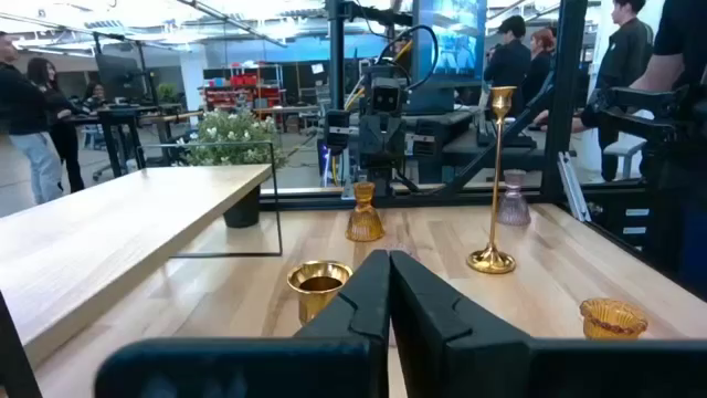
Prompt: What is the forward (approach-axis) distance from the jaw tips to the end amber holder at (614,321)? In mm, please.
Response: roughly 111 mm

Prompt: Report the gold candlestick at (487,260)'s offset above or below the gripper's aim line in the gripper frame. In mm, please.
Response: 160 mm down

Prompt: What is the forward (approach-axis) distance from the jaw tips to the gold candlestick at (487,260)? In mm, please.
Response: roughly 291 mm

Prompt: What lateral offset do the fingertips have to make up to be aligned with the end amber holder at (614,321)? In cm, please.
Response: 17.2 cm to the right

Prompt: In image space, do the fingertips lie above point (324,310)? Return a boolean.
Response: true

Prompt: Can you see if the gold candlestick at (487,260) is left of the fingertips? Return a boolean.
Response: false

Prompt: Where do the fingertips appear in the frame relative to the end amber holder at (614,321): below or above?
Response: above

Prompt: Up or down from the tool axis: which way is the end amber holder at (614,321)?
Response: down

